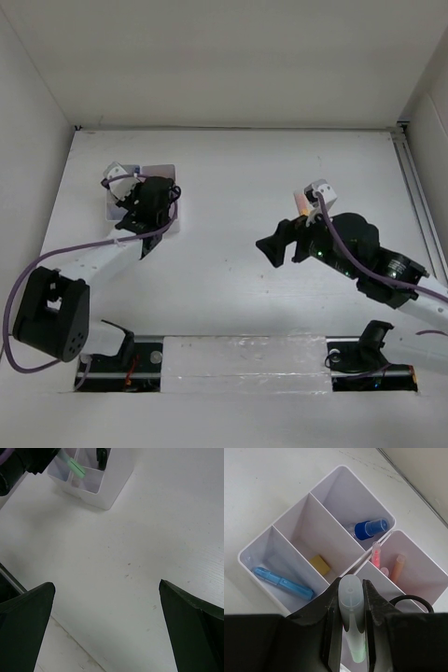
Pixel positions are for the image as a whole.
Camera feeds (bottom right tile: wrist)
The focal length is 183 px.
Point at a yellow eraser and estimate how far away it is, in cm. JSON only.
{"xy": [319, 564], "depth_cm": 28.4}
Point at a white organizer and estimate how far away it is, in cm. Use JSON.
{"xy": [416, 548], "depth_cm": 21.7}
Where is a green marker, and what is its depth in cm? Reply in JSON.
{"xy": [351, 619], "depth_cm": 10.5}
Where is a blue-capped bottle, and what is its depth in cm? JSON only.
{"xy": [369, 529], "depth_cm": 22.2}
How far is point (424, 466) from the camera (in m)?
0.436
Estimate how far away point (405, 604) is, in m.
0.213
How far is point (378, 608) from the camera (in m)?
0.085
